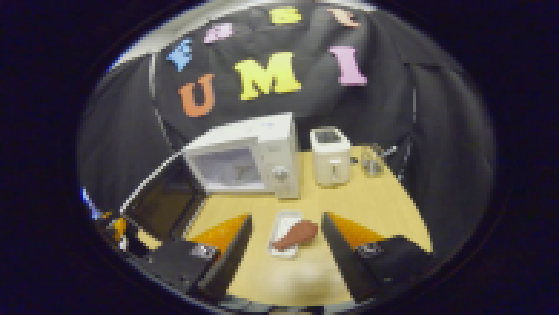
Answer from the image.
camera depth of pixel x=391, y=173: 0.435 meters
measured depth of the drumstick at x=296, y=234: 0.275 meters
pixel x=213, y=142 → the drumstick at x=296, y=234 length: 0.383 meters
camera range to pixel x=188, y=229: 0.383 meters
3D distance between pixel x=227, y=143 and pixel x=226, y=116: 0.487 meters
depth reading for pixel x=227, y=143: 0.387 meters
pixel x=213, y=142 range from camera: 0.408 meters
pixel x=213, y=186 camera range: 0.549 meters
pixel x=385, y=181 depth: 0.415 meters
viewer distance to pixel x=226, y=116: 0.763 meters
